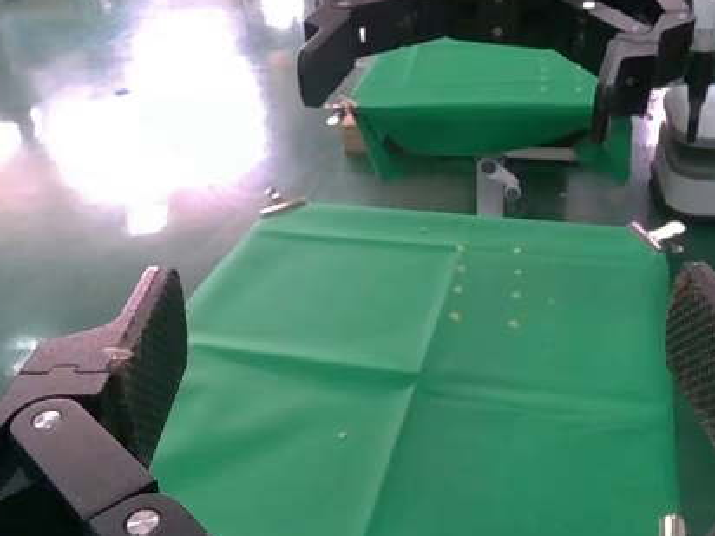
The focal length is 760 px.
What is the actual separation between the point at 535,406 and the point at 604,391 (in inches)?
3.07

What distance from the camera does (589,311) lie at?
89.1 centimetres

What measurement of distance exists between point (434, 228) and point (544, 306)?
0.222 meters

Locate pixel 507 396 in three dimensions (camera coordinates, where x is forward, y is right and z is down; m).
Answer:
(0.785, 0.156, 0.133)

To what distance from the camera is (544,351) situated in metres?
0.839

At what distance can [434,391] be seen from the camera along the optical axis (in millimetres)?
795

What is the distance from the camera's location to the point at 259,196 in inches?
100.69

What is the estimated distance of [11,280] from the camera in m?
2.190

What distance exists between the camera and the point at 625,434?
73.5cm

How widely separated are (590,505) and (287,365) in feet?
1.131

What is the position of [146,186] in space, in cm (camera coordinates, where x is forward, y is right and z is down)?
(264.1, -73.2, -28.5)

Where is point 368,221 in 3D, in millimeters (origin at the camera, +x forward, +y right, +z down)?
(1080, 17, -67)

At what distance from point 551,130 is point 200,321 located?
2.774 ft

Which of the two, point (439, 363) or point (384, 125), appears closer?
point (439, 363)

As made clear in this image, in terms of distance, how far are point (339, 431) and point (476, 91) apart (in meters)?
0.924

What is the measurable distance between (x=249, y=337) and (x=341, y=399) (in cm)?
15.0

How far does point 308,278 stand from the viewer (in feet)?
3.184

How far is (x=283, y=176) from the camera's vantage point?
2.662 meters

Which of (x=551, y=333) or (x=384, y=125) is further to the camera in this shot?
(x=384, y=125)

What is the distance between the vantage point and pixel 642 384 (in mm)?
786
